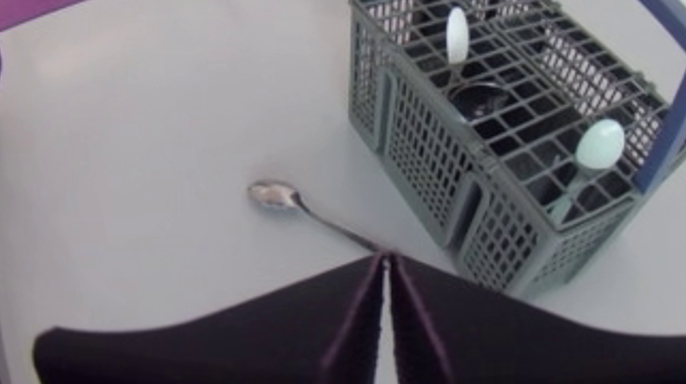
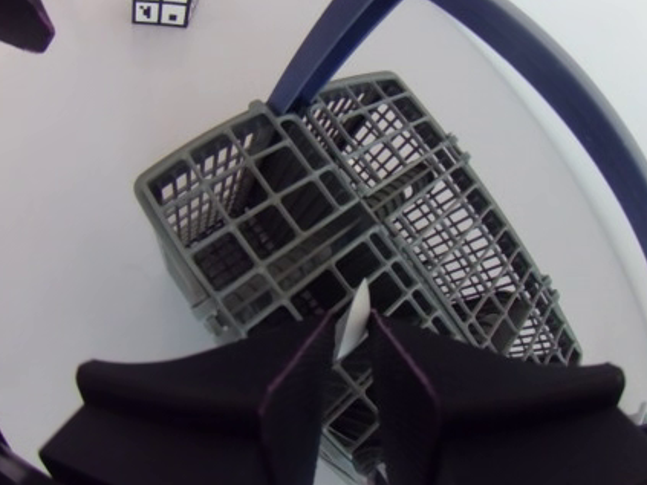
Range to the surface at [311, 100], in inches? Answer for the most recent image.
The depth is 5.2 inches.
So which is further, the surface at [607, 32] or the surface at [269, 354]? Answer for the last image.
The surface at [607, 32] is further.
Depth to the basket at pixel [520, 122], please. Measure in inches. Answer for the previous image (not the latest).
Roughly 10.4 inches.
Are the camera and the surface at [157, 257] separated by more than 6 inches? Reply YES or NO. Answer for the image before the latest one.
YES
